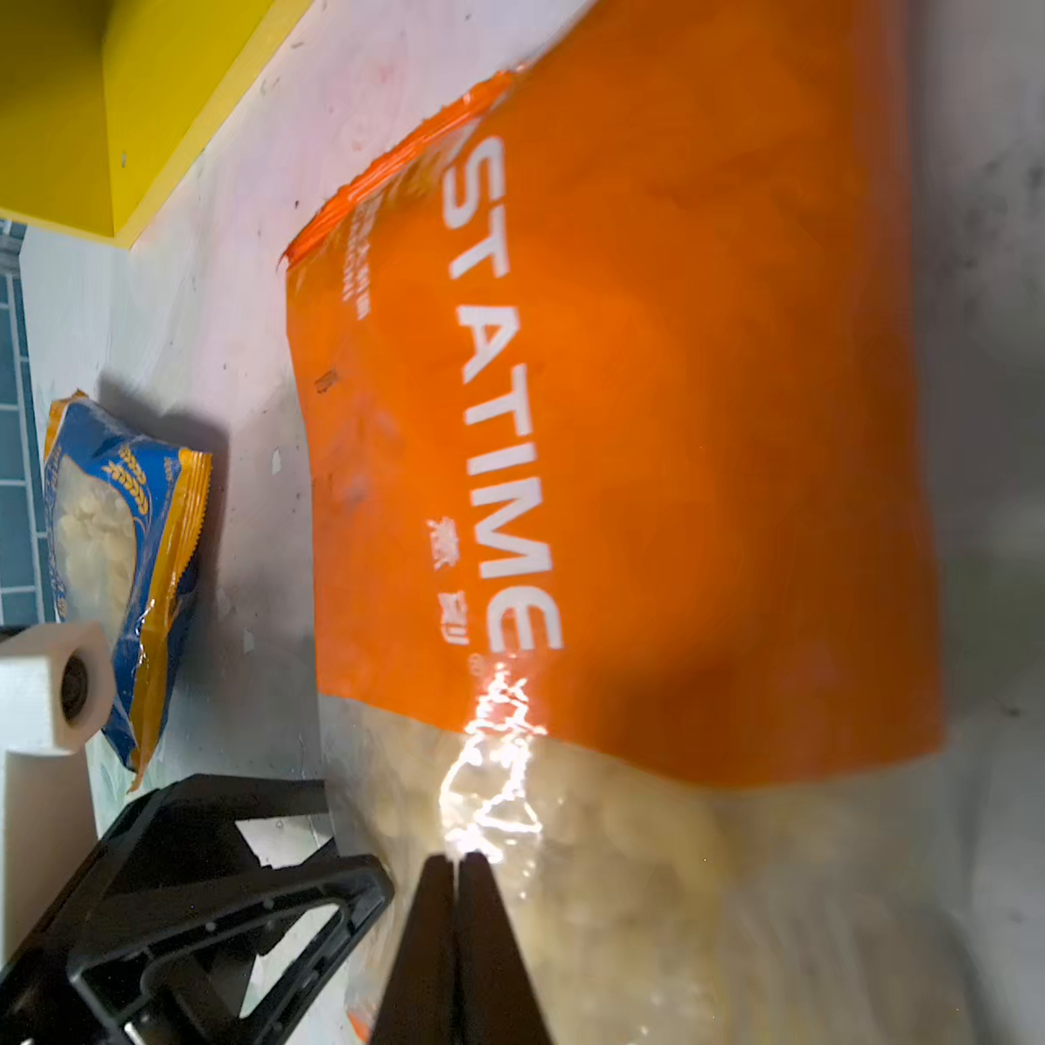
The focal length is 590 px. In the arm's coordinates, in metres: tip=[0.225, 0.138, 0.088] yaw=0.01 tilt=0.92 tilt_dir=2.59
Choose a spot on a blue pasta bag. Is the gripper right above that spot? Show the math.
Blue pasta bag: at (124, 484)
Going straight down, the gripper lands at: (562, 816)
Gap right in the image ≈ -0.313 m
Gap up in the image ≈ 0.077 m
Image right, in the arm's axes = (cos(yaw), sin(yaw)) = (cos(0.01), sin(0.01)) = (1.000, 0.010)
Image up, in the arm's axes = (-sin(yaw), cos(yaw)) = (-0.010, 1.000)
Move = gap right × image right + gap up × image up = -0.313 × (1.000, 0.010) + 0.077 × (-0.010, 1.000) = (-0.314, 0.074) m
Goal = tip + move = (0.225, 0.138) + (-0.314, 0.074) = (-0.089, 0.212) m
Distance to move = √((-0.314)² + 0.074²) = 0.323 m
Lined up (within 0.02 m)? 0.323 ≥ 0.02, so no
